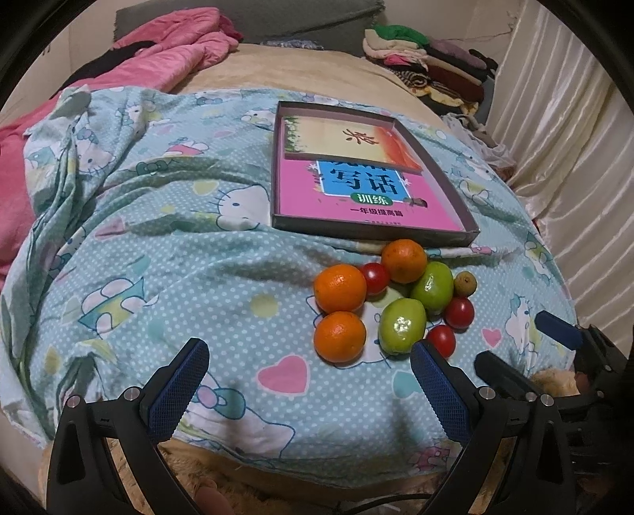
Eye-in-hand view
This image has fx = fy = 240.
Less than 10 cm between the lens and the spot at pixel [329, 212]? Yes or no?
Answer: No
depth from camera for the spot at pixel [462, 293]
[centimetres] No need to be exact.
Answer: Along the camera's viewing axis, the spot at pixel [462, 293] is 20 cm out.
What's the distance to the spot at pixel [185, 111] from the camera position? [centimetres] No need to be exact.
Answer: The estimated depth of the spot at pixel [185, 111] from the camera is 34 cm.
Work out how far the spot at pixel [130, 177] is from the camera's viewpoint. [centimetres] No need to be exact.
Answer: From where the picture was taken, the spot at pixel [130, 177] is about 22 cm away.
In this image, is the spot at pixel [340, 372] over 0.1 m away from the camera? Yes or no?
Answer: Yes
